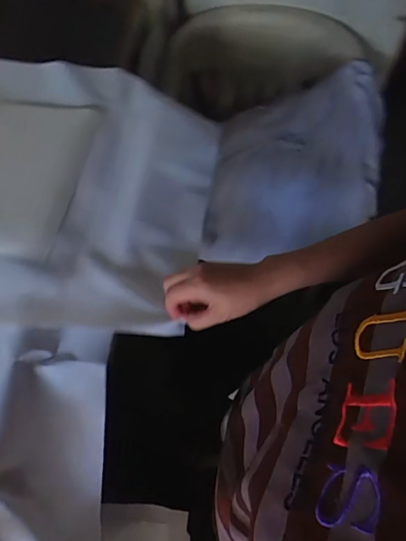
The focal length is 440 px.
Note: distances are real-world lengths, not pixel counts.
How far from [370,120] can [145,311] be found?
84.1cm

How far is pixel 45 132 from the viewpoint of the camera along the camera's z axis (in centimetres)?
77.0

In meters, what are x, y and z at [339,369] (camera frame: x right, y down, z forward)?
(0.095, 0.069, 0.303)

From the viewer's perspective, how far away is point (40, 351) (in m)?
0.553

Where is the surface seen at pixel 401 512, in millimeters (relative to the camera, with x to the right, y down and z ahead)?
(96, 117, 211)

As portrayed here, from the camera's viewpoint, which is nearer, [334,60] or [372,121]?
[372,121]

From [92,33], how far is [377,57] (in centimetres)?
77.9

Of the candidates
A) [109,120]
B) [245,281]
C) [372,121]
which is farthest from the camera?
[372,121]

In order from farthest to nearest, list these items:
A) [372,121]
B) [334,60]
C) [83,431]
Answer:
[334,60], [372,121], [83,431]

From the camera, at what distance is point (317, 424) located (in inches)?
11.64

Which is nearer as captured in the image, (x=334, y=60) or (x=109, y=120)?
(x=109, y=120)

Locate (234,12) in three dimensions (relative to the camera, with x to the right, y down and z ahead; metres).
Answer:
(0.083, -0.669, 1.132)

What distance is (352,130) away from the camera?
1097mm

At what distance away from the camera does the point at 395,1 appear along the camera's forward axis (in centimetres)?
108.2

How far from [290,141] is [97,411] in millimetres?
862

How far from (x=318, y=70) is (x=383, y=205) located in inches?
17.49

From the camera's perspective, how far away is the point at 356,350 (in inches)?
11.63

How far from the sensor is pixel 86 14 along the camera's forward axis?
1077mm

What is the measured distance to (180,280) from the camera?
50.8cm

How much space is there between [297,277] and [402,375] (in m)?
0.248

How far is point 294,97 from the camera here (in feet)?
3.960

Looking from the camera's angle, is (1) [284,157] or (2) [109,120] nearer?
(2) [109,120]

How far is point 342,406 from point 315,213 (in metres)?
0.889
